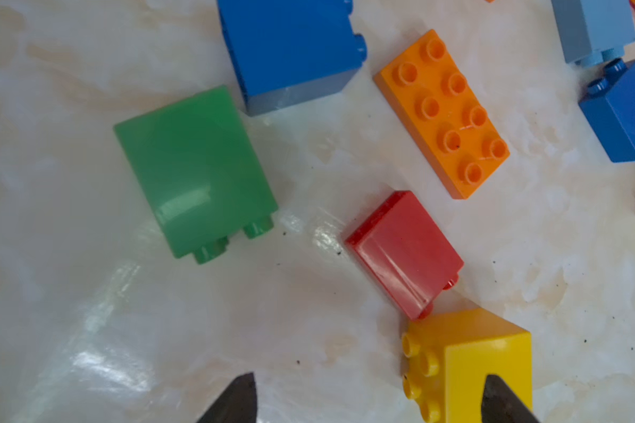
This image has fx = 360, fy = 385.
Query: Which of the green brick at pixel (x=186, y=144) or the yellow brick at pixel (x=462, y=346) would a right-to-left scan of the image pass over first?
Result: The yellow brick.
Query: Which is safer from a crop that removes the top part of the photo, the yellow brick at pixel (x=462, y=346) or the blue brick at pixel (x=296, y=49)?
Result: The yellow brick.
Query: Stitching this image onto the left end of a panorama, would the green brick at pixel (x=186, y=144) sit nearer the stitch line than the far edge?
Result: No.
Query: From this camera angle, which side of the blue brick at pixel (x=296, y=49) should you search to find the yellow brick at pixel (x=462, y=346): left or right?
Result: Right.
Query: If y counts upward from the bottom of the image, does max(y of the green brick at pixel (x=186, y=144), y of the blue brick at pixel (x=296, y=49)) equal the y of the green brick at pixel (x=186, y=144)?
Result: No.
